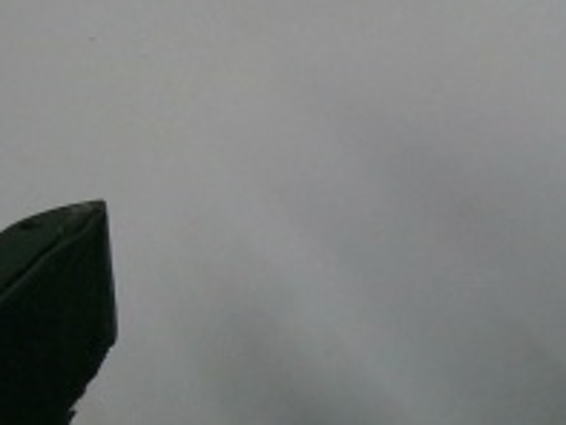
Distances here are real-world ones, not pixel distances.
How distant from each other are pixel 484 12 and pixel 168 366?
132 millimetres

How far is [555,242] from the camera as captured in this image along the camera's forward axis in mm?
134

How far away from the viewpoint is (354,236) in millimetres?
146

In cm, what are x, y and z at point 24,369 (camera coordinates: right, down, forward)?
(-2.6, 1.6, 6.9)

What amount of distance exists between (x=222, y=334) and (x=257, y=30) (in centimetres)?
10.0

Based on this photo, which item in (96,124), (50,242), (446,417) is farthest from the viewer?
(96,124)

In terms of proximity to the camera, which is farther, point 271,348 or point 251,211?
point 251,211

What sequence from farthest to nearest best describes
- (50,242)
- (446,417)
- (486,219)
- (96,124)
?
(96,124), (486,219), (446,417), (50,242)

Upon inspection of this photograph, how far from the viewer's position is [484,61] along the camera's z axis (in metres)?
0.168

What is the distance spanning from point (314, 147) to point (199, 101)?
40 mm

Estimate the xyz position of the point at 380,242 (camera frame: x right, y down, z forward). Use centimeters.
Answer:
(2.3, 0.7, 14.3)

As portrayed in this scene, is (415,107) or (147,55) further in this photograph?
(147,55)

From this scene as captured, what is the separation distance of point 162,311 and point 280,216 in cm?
3.5

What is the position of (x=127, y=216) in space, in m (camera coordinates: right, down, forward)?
(-0.039, 0.001, 0.163)

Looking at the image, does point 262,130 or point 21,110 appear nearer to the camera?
point 262,130

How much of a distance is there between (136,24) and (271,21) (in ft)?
0.151

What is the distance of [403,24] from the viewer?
0.600 ft

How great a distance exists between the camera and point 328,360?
13.1 centimetres

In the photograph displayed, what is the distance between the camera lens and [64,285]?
76mm

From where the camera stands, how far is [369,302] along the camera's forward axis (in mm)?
136

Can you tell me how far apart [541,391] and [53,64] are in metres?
0.171

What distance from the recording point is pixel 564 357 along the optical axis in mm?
120

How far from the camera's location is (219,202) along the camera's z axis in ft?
0.525
